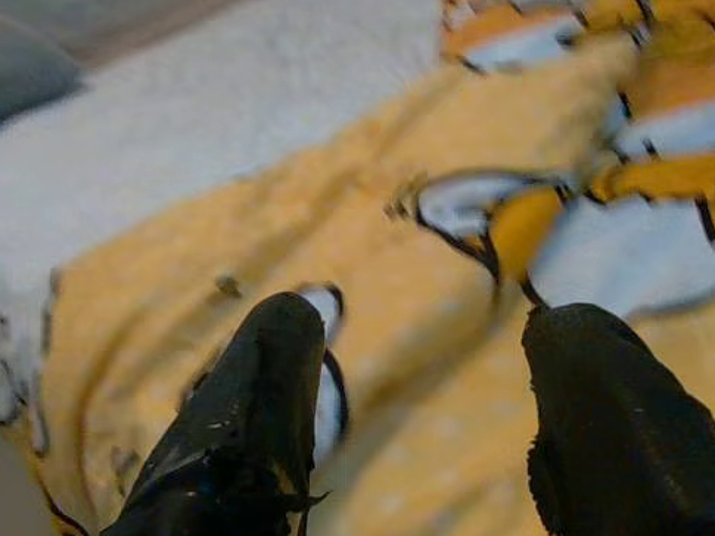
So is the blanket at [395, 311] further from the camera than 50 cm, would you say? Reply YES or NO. NO
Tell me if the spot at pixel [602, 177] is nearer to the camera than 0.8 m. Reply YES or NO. YES
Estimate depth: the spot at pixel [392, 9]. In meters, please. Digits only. 0.975
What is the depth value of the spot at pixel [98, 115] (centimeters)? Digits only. 95.3
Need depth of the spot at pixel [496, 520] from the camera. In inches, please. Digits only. 9.5
